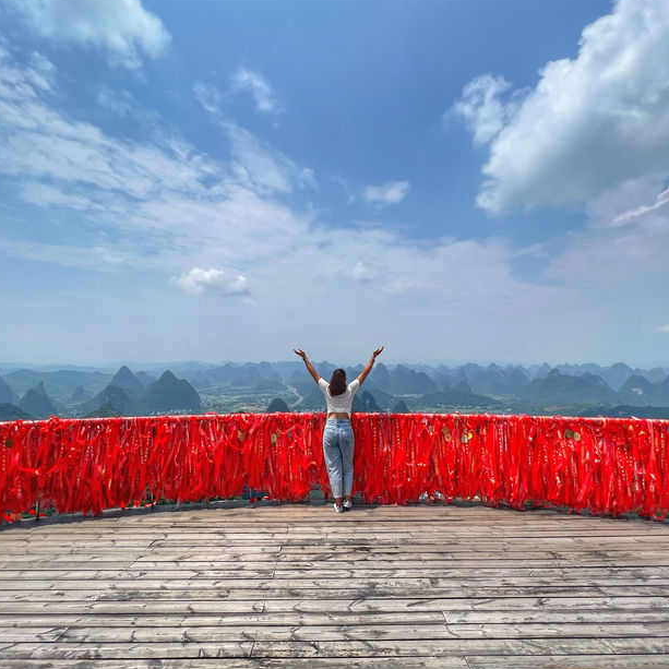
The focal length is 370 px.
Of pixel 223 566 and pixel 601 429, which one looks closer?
pixel 223 566

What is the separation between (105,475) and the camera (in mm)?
6217

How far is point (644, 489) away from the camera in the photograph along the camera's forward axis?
5880 millimetres

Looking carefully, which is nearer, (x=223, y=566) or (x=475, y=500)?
(x=223, y=566)

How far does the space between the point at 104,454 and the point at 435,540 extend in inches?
216

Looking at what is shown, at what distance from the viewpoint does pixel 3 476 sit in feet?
19.5

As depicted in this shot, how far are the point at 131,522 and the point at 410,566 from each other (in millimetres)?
4355

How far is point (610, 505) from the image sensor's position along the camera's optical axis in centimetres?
594

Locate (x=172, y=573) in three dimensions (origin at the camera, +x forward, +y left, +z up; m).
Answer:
(4.40, 1.90, -2.84)

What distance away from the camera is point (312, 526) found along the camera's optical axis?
5628mm

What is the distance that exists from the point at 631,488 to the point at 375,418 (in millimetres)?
4194

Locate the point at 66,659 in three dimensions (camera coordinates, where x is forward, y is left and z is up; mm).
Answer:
(3165, 2265, -2760)

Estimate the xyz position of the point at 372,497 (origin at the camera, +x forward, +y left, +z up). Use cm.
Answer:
(652, -67, -288)

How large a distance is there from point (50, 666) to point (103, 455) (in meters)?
3.63

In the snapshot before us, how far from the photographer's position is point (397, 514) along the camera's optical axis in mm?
6032

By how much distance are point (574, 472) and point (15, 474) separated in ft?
29.8

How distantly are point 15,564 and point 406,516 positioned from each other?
5.31 metres

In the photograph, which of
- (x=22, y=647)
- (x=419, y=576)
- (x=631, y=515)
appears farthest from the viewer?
(x=631, y=515)

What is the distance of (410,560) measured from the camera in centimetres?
463

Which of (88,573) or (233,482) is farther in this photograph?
(233,482)

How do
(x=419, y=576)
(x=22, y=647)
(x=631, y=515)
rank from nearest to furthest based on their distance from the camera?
(x=22, y=647)
(x=419, y=576)
(x=631, y=515)

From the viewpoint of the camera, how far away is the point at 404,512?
20.1 feet

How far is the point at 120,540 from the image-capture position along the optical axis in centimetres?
530
